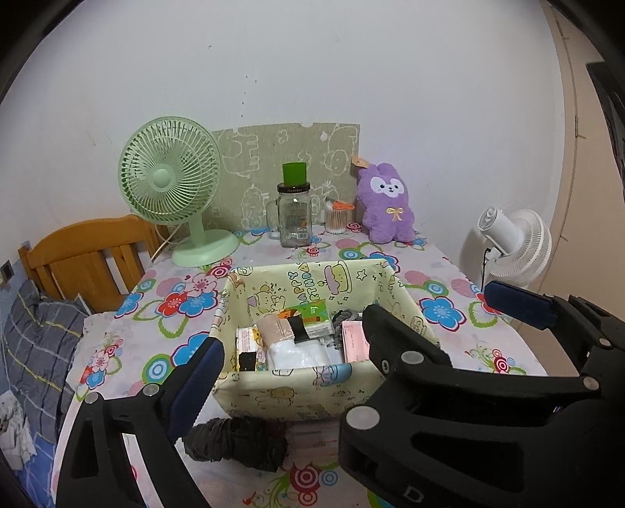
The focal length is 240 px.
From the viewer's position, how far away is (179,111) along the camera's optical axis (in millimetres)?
439

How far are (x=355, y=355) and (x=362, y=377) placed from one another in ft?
0.239

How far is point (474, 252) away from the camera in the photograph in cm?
80.5

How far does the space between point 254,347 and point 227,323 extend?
36 millimetres

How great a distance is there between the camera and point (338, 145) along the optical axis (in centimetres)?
56.3

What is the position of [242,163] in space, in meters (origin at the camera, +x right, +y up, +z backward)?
(-0.186, 0.283, -0.555)

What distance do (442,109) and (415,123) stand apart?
0.383ft

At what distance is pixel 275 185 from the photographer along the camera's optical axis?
60.0cm

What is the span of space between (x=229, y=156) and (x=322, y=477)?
65.6 cm

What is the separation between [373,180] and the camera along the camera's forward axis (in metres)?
0.552

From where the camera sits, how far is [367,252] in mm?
518

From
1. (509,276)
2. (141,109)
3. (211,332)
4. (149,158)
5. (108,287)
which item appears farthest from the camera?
(108,287)

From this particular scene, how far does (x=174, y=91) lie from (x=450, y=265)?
80.3 cm

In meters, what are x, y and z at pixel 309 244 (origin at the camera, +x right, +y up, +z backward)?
(-0.012, 0.067, -0.548)

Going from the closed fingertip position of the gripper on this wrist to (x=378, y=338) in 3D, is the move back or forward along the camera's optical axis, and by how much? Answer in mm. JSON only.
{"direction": "back", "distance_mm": 46}

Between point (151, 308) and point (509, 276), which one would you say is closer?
point (151, 308)

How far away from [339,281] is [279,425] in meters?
0.181

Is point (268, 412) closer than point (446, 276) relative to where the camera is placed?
Yes

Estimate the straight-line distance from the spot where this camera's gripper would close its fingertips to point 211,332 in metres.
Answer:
0.110

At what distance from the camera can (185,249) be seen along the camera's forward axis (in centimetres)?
51.0

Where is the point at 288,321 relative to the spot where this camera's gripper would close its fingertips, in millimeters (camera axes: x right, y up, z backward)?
(-29, -20, -139)

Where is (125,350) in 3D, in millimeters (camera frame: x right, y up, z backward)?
(-295, -120, -274)

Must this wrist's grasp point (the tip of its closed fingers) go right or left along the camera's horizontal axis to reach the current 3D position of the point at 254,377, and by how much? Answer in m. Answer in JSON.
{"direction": "left", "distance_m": 0.042}

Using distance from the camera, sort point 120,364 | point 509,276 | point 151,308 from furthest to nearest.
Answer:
point 509,276, point 151,308, point 120,364

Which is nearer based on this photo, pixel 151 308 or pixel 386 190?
pixel 151 308

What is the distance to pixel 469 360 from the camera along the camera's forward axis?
0.852 ft

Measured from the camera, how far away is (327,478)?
16.0cm
